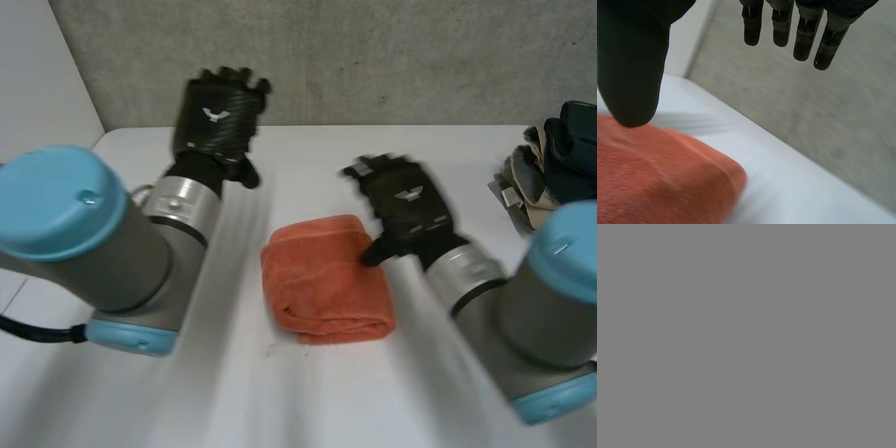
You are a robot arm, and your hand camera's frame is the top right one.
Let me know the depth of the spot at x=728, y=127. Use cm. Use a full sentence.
The camera's distance to the spot at x=728, y=127 comes out to 54.8 centimeters.
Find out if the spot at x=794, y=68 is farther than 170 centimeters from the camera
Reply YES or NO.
NO
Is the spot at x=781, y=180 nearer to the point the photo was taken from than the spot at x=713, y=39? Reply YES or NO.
YES
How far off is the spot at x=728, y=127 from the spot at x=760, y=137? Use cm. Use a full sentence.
In the real scene, the spot at x=760, y=137 and the spot at x=728, y=127 are separated by 12.3 centimeters, point to point.
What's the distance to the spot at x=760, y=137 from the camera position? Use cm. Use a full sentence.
The distance from the camera to the spot at x=760, y=137 is 60.8 centimeters.
